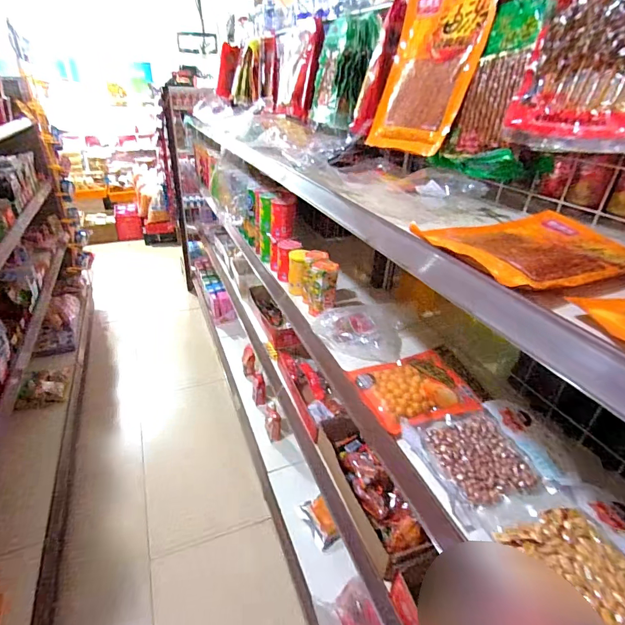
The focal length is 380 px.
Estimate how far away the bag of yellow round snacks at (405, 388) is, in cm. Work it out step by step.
Opposite edges: (347, 373), (480, 407)
Physical size ≈ 26.0 cm
Size in pixels = √((480 − 347)² + (407 − 373)²) = 137 px
Depth = focal length × physical size / size in pixels = 380 × 26.0 / 137 = 72.1 cm
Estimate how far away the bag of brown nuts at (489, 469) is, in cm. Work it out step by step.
Opposite edges: (402, 425), (574, 503)
Physical size ≈ 29.6 cm
Size in pixels = √((574 − 402)² + (503 − 425)²) = 189 px
Depth = focal length × physical size / size in pixels = 380 × 29.6 / 189 = 59.5 cm
